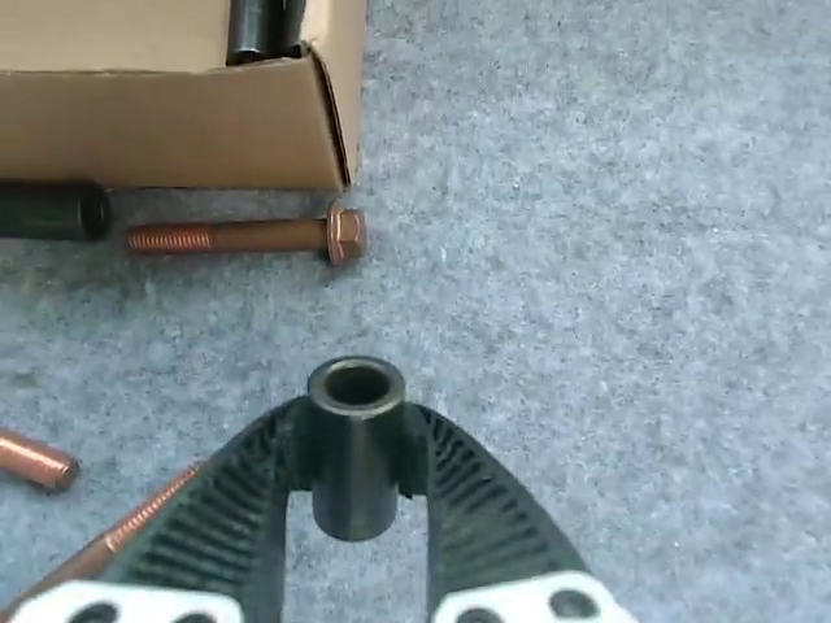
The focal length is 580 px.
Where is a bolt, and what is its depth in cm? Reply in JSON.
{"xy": [339, 234], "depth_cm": 17.8}
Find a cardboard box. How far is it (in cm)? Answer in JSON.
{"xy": [122, 96], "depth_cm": 14.3}
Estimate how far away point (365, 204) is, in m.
0.20
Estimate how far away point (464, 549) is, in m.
0.09
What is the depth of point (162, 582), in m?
0.08
